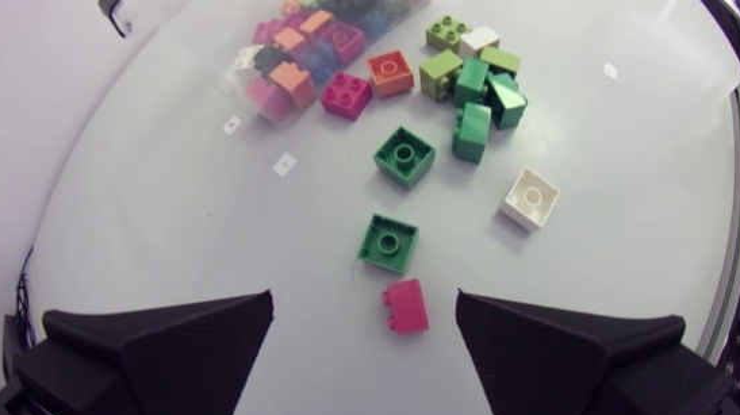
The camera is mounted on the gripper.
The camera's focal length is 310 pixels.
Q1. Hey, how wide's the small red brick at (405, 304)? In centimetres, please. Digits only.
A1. 2

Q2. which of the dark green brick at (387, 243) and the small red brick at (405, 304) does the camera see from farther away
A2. dark green brick

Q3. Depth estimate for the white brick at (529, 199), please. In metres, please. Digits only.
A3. 0.19

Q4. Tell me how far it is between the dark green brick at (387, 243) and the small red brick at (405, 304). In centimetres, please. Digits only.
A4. 5

